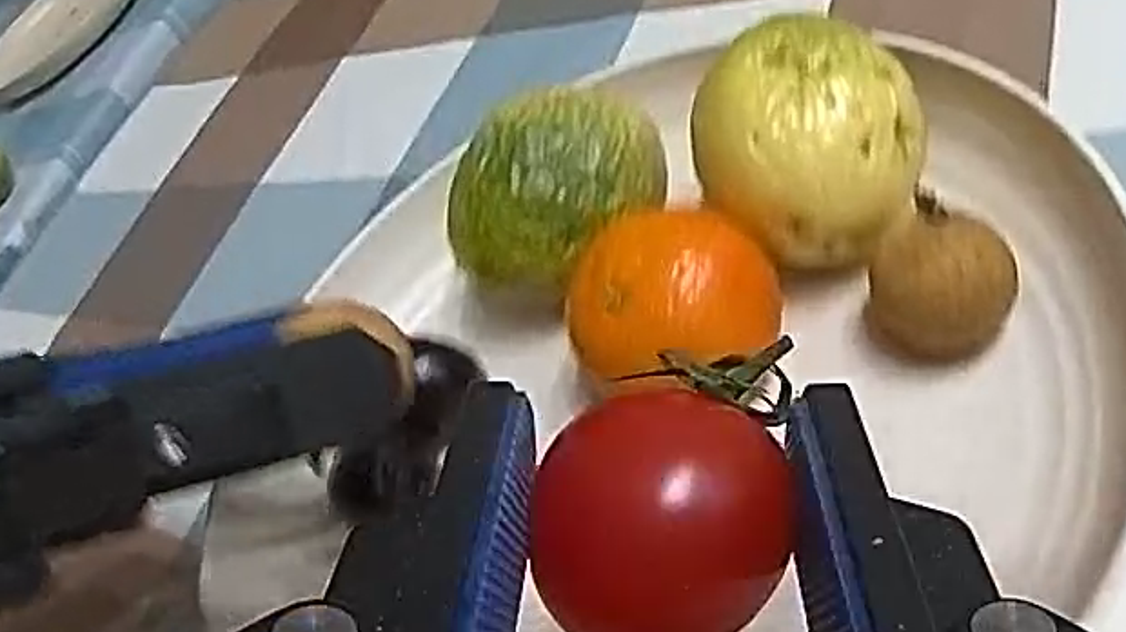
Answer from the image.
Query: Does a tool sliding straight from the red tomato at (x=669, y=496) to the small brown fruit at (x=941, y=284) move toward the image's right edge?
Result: yes
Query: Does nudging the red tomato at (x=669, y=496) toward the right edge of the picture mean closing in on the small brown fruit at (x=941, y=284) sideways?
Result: yes
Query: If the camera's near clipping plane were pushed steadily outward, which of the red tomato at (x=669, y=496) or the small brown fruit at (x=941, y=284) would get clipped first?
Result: the red tomato
